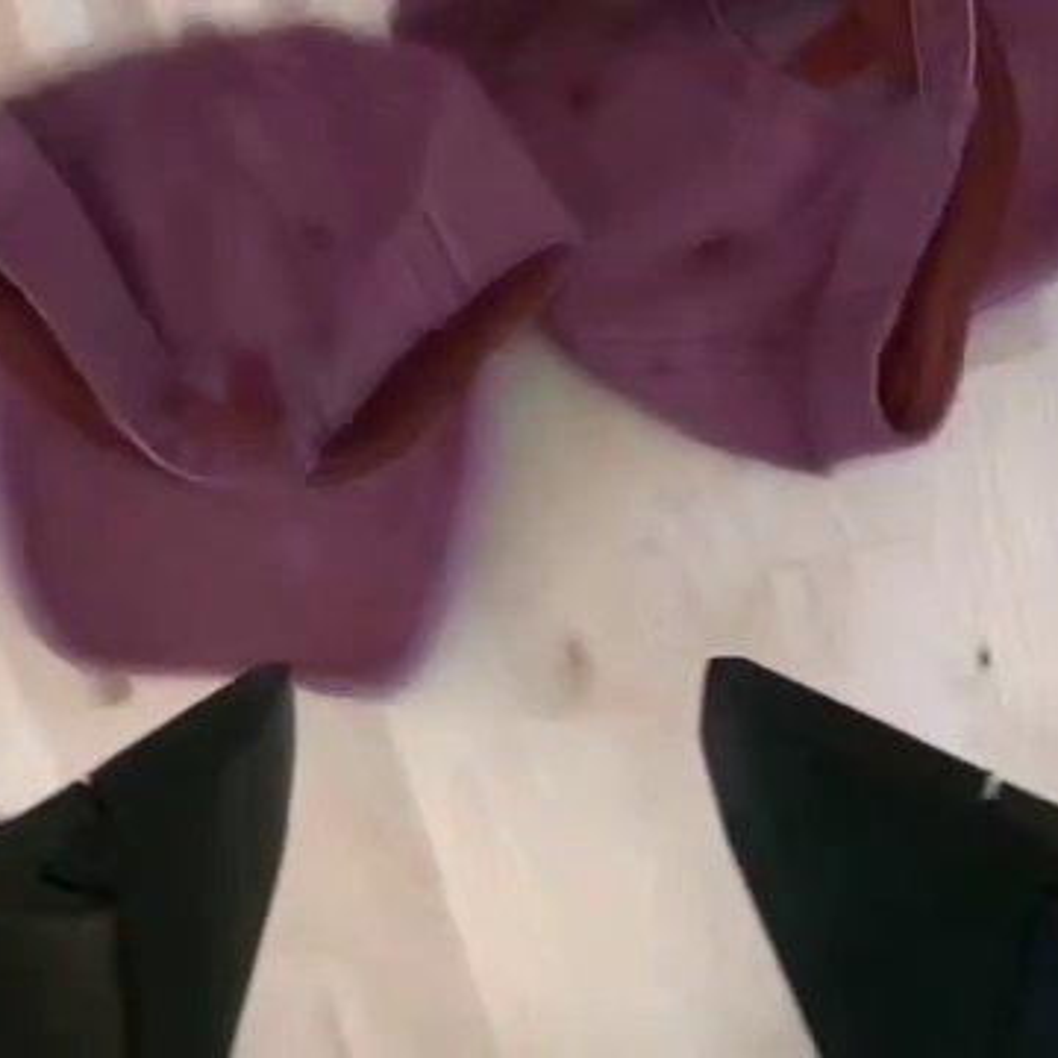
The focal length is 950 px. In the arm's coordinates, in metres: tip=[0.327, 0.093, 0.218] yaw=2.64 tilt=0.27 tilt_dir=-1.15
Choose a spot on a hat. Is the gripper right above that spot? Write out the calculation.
Hat: at (239, 233)
Going straight down, the gripper lands at: (576, 460)
Offset right in the image ~ -0.112 m
Offset up in the image ~ 0.075 m
Image right, in the arm's axes = (cos(yaw), sin(yaw)) = (cos(2.64), sin(2.64)) = (-0.877, 0.481)
Image up, in the arm's axes = (-sin(yaw), cos(yaw)) = (-0.481, -0.877)
Move = offset right * image right + offset up * image up = -0.112 * (-0.877, 0.481) + 0.075 * (-0.481, -0.877) = (0.062, -0.120) m
Goal = tip + move = (0.327, 0.093) + (0.062, -0.120) = (0.389, -0.027) m
Distance to move = sqrt(0.062**2 + (-0.120)**2) = 0.135 m
Lined up (within 0.02 m)? 0.135 >= 0.02, so no
